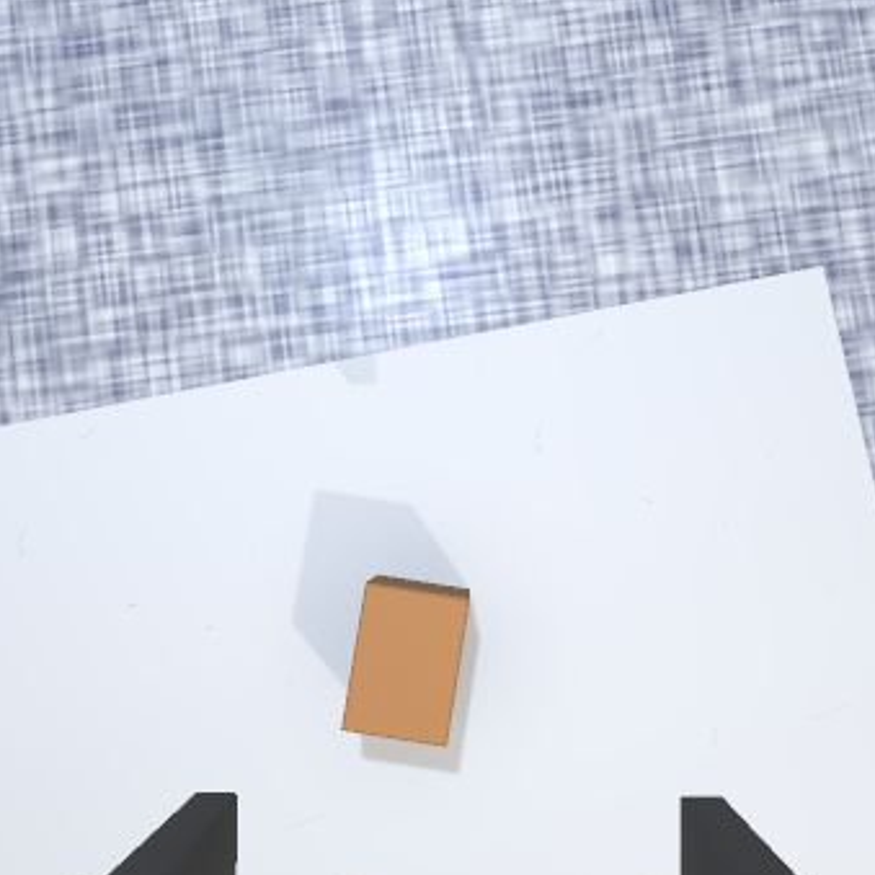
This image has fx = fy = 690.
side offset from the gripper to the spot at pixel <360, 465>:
3 centimetres left
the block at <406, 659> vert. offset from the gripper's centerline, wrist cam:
1 centimetre up
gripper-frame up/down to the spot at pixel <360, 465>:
7 centimetres up
